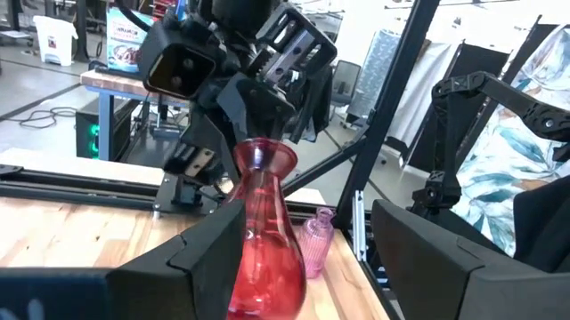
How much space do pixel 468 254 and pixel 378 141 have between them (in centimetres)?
57.1

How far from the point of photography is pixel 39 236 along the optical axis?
46.4 centimetres

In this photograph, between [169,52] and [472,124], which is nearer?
[169,52]

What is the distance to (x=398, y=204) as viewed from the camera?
3026 mm

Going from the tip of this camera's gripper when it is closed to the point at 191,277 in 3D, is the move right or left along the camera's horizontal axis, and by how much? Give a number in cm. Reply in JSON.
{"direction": "left", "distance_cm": 2.9}

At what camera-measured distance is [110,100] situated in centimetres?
148.5

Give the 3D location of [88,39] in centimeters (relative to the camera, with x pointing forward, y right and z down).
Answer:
(494.1, -343.0, -213.2)

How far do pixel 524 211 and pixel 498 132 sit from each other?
1.272 metres

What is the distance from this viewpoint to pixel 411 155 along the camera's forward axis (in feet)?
13.011

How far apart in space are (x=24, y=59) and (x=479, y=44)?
6.297 m

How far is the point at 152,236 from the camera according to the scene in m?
0.525

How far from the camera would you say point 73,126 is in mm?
2762

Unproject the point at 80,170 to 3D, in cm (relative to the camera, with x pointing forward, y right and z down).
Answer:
(64.2, -46.3, 1.7)

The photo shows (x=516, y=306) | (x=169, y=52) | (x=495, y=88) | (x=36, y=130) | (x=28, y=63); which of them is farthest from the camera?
(x=28, y=63)

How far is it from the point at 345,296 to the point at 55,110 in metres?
3.588

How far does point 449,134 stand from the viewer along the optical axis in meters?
0.689

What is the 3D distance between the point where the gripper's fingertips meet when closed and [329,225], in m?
0.424

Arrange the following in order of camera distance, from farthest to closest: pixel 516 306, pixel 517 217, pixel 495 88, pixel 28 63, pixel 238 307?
pixel 28 63
pixel 517 217
pixel 495 88
pixel 238 307
pixel 516 306

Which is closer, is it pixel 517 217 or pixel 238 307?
pixel 238 307

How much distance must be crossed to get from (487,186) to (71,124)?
3.667 m

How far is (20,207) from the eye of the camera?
19.93 inches

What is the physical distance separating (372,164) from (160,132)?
2249 mm

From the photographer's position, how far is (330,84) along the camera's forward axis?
7.566 ft

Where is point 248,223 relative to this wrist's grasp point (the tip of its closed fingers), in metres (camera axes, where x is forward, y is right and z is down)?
(0.031, -0.029, 0.011)

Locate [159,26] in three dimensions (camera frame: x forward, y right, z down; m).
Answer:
(0.208, -0.092, -0.099)

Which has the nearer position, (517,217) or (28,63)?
(517,217)

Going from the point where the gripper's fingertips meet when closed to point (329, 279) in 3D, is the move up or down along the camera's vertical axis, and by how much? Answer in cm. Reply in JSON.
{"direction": "down", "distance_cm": 20.1}
